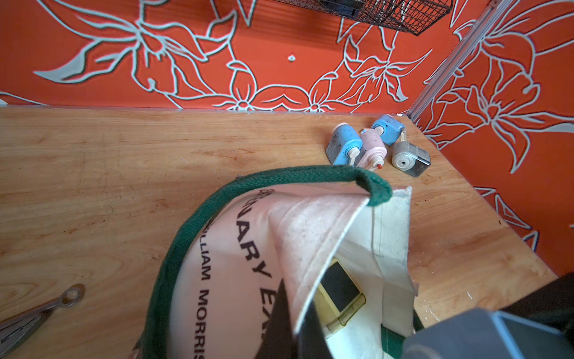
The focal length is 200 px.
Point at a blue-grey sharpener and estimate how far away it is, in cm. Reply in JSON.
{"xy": [345, 144], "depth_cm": 46.4}
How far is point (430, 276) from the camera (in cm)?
38.5
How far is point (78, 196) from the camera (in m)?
0.316
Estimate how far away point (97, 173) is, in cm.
34.6
